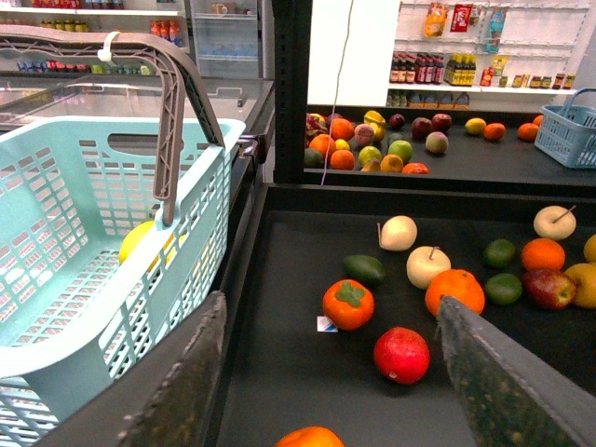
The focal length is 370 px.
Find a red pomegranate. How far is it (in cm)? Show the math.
Location: (400, 354)
Edges: (386, 376), (419, 334)
Span in the image = √((419 − 386)² + (376 − 334)²) = 53 px
Real span ≈ 7.9 cm
Distance = focal length × real span ÷ span in the image = 370 × 7.9 ÷ 53 = 55.2 cm
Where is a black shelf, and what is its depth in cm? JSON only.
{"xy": [280, 373], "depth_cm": 56.9}
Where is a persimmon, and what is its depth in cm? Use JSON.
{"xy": [346, 304], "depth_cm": 62.4}
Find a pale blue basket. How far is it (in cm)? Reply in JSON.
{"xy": [65, 280], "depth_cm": 49.1}
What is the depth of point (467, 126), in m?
1.601
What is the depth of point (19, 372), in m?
0.167
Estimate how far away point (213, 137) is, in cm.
36.5
